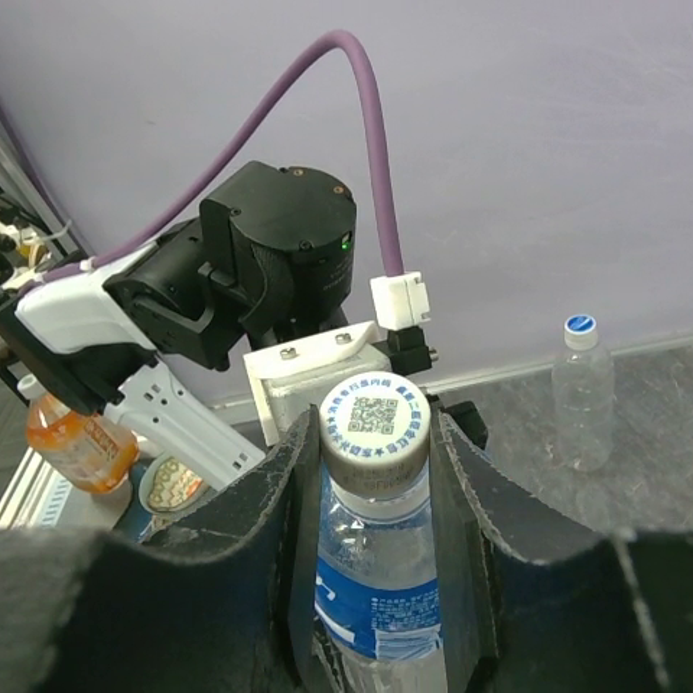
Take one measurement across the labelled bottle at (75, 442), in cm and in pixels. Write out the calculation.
Actual size ~ 15.3 cm
Endpoints: (28, 415), (125, 472)
Size in pixels = sqrt((125 - 28)**2 + (472 - 415)**2) = 113 px
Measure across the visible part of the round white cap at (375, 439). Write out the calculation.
Actual size ~ 3.1 cm
Endpoints: (375, 373), (375, 497)
Size in pixels = 497 - 373 = 124 px
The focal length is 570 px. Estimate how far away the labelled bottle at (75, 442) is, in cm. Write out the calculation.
Depth = focal length * actual size / size in pixels = 570 * 15.3 / 113 = 77.2 cm
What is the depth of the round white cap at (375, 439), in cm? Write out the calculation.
Depth = focal length * actual size / size in pixels = 570 * 3.1 / 124 = 14.2 cm
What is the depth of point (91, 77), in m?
0.593
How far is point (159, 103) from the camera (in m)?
0.612
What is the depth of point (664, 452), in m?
0.666
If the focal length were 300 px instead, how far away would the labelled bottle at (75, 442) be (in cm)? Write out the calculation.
Depth = focal length * actual size / size in pixels = 300 * 15.3 / 113 = 40.6 cm
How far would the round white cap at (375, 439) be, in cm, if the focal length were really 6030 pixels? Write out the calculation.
Depth = focal length * actual size / size in pixels = 6030 * 3.1 / 124 = 150.8 cm
